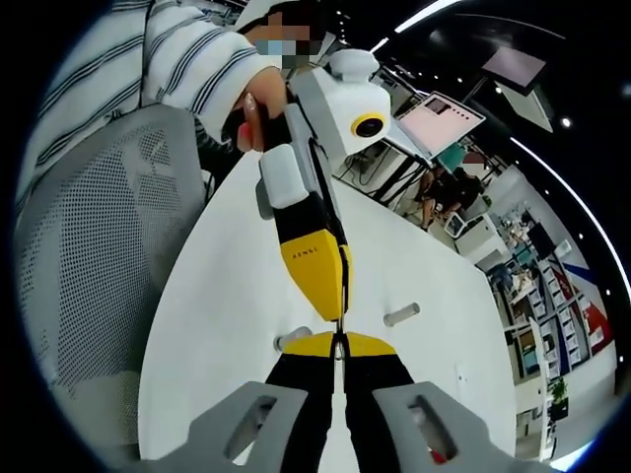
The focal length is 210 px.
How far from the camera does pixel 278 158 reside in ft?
0.332

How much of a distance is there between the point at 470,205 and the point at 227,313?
2.349m

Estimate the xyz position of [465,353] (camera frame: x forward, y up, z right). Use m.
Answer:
(0.409, -0.299, 0.365)

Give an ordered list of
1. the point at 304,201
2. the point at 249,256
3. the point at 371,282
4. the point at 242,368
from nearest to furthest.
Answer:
the point at 304,201
the point at 242,368
the point at 249,256
the point at 371,282

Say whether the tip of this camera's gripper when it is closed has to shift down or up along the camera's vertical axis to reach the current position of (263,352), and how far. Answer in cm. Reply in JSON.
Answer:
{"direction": "down", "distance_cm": 6.7}

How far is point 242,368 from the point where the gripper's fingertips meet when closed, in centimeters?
14.0

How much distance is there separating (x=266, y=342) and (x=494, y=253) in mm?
3997

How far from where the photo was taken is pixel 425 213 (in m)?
1.973

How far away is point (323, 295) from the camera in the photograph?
0.107 meters

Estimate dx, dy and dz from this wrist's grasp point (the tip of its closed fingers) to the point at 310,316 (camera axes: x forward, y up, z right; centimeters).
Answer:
(14.6, -4.2, -2.9)

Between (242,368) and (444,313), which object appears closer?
(242,368)

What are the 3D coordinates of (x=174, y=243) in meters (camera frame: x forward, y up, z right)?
(0.234, -0.004, -0.216)

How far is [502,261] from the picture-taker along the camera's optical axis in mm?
2897

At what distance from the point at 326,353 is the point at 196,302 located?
0.630 feet

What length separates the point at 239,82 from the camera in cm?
11.4

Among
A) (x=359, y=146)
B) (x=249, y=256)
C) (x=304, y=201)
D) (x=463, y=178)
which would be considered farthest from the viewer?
(x=463, y=178)

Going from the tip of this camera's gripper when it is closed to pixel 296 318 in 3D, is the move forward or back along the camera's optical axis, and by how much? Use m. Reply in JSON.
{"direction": "forward", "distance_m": 0.134}

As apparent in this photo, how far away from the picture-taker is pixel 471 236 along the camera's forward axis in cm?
284.5

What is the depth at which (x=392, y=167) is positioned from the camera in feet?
6.332

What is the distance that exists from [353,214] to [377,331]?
267mm

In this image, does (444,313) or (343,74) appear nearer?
(343,74)

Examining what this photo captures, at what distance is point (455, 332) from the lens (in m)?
0.433

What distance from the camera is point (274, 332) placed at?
23.3 cm

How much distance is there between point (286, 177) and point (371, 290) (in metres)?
0.306

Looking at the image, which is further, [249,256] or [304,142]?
[249,256]

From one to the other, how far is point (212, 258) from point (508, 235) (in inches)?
189.42

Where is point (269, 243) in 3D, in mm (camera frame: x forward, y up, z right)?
(308, -4, -89)
